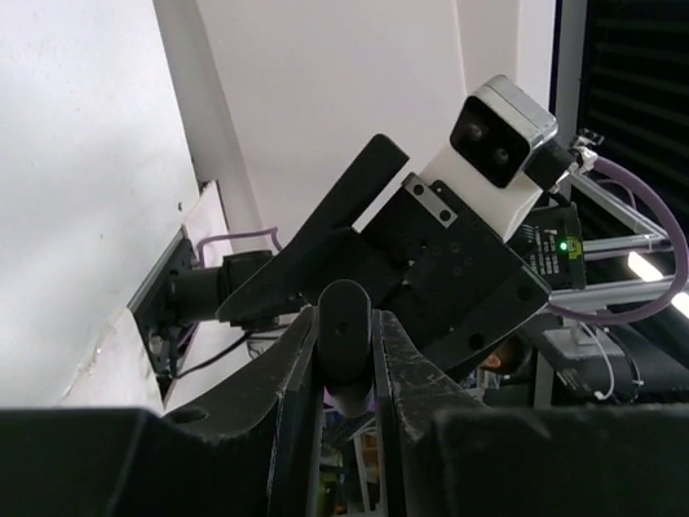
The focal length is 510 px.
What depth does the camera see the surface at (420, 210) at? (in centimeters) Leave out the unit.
26.6
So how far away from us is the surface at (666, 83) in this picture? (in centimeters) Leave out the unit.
314.0
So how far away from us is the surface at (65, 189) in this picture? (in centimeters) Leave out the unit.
40.9
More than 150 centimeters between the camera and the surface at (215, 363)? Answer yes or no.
no
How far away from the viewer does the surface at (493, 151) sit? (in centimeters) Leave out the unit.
24.7
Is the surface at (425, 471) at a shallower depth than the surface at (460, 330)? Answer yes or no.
yes
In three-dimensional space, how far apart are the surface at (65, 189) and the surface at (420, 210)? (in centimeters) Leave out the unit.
29.9
